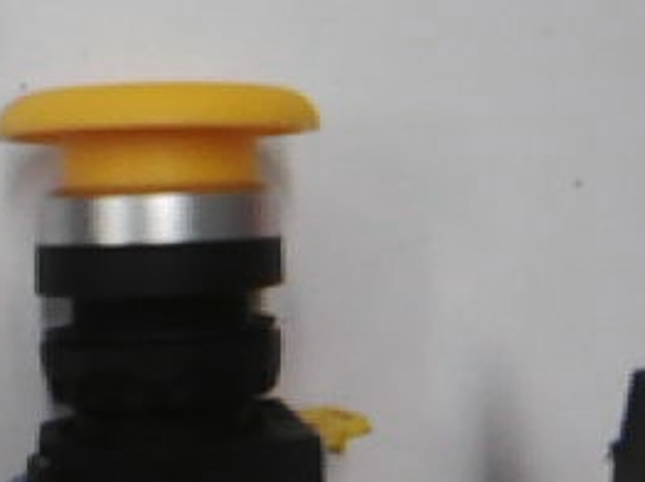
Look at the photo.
Of the two, the spot at x=107, y=274 and the spot at x=217, y=8, the one nearest the camera is the spot at x=107, y=274.
In this image, the depth of the button at pixel x=166, y=419 is roughly 5.2 inches.
The distance from the camera to the spot at x=240, y=357 comes out to 5.2 inches.
Looking through the camera, the spot at x=45, y=466 is about 5.1 inches away.
Judging by eye, the spot at x=153, y=345 is 5.1 inches from the camera.
